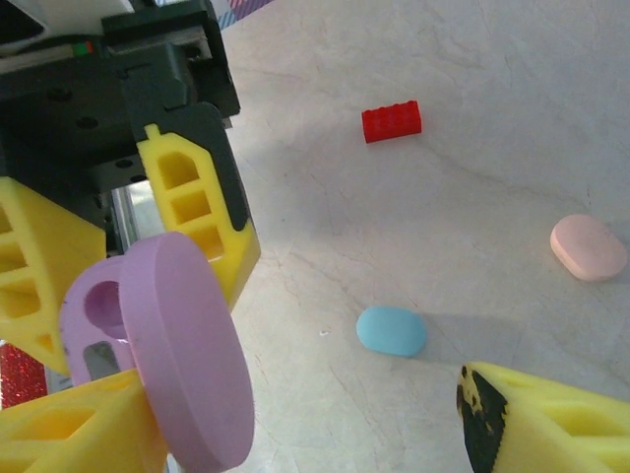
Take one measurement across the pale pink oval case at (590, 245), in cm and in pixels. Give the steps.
Actual size ≈ 4.6 cm
Edge pixels: (568, 269), (608, 228)
Size in pixels = √((608 - 568)² + (269 - 228)²) = 57 px
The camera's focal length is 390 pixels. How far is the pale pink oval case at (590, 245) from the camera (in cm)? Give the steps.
Depth = focal length × actual size / size in pixels = 390 × 4.6 / 57 = 31.5 cm
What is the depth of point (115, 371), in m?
0.106
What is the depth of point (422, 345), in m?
0.330
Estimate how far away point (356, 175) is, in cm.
43.8
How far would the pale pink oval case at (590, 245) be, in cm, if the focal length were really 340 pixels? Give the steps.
Depth = focal length × actual size / size in pixels = 340 × 4.6 / 57 = 27.4 cm
